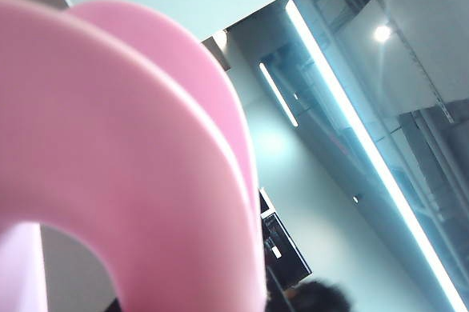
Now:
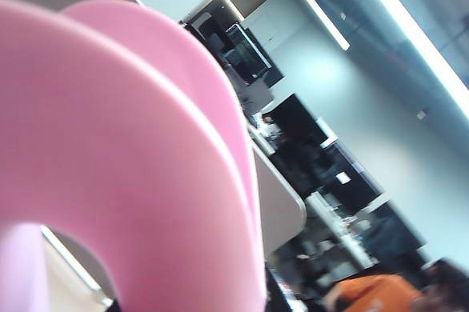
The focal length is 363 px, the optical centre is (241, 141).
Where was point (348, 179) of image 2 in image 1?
[280, 255]
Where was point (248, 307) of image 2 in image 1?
moved
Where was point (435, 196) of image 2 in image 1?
[363, 280]
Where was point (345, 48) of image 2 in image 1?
[294, 125]
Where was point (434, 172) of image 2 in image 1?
[364, 255]
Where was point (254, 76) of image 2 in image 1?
hidden
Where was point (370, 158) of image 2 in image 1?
[306, 233]
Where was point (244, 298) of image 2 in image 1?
moved
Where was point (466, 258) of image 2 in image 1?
out of view
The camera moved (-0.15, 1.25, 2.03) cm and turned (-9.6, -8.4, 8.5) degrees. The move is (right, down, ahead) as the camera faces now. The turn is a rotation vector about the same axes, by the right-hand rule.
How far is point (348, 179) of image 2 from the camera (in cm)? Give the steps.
Match in image 1: (280, 255)
Lens distortion: small
Without the rotation = (280, 255) rotated by (9.6, 8.4, -8.5) degrees = (345, 183)
Shift in y = 183 - 179 = 4 px, too small to triangulate
Estimated depth ≈ 397.5 cm
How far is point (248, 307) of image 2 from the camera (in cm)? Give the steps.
Match in image 1: it moved, so can't triangulate
Estimated depth ≈ 7.7 cm
